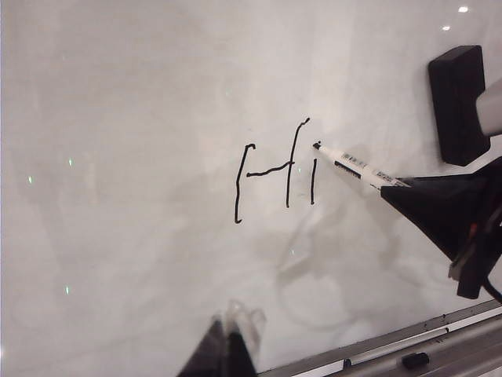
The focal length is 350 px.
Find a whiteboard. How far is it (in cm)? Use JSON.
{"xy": [118, 118], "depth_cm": 26.8}
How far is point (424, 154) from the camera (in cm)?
41.4
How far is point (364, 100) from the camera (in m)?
0.36
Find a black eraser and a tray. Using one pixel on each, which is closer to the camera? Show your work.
Black eraser: at (460, 102), depth ~ 37.4 cm
Tray: at (452, 339), depth ~ 52.5 cm
Comparison: 37.4 < 52.5
Closer: black eraser
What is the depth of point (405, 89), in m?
0.38
